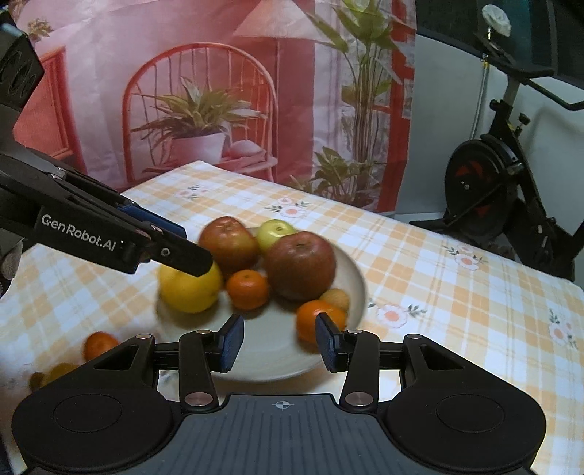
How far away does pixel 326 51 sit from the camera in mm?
595

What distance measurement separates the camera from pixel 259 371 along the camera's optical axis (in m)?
0.20

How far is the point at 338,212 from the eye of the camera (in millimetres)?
415

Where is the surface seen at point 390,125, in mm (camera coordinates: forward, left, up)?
(787, -374, 439)

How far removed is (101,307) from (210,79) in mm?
582

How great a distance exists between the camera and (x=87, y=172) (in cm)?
56.6

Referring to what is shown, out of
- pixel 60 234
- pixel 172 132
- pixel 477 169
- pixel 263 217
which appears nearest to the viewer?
pixel 60 234

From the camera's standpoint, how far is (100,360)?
0.219ft

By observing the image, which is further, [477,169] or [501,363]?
[477,169]

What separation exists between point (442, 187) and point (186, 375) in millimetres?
1617

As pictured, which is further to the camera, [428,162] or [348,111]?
[428,162]

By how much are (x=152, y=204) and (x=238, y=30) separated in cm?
48.5

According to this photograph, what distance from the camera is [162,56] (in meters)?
0.48

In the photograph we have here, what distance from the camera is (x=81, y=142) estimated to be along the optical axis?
1.693ft

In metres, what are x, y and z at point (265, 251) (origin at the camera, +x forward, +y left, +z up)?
(0.279, 0.014, 0.005)

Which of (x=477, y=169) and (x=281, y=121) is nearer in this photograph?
(x=281, y=121)

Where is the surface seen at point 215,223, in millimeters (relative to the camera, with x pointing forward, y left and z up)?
(268, 65, 32)

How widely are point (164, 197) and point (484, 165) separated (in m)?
1.22

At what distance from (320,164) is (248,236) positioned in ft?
2.07

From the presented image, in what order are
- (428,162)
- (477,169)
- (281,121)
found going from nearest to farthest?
(281,121), (477,169), (428,162)

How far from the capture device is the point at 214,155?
0.68m

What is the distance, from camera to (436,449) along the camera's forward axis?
36 mm

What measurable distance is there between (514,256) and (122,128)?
1589mm
